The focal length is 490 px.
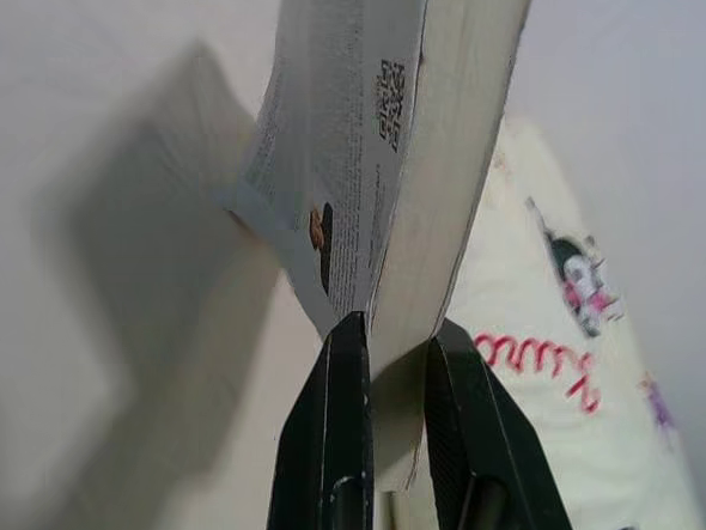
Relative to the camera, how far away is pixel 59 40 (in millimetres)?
221

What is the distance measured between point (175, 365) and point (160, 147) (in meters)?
0.111

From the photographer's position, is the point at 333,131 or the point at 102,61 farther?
the point at 102,61

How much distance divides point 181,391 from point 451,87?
0.171 m

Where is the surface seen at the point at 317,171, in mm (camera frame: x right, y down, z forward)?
(-11, -30, 159)

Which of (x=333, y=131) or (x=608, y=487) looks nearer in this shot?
(x=333, y=131)

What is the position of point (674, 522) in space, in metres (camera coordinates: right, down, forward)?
(0.202, 0.162, 0.308)

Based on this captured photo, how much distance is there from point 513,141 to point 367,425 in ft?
2.366

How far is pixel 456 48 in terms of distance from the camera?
0.071m

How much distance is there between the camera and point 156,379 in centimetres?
19.5

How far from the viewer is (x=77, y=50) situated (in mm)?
227

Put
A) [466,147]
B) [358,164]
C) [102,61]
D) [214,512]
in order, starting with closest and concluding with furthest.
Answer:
[466,147] → [358,164] → [214,512] → [102,61]

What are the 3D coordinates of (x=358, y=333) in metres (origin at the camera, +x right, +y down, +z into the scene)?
(0.001, 0.013, 0.091)

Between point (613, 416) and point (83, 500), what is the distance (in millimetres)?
295

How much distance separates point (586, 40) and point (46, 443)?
93.2cm

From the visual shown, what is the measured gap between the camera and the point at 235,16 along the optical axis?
33.9cm

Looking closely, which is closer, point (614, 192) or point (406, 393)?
point (406, 393)

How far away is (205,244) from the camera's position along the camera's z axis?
0.796 ft

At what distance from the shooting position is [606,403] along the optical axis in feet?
1.024

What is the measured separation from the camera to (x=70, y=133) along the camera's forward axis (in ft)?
0.682

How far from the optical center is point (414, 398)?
0.312 ft

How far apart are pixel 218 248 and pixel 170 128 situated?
0.069 metres

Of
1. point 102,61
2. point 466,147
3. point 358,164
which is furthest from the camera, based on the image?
point 102,61
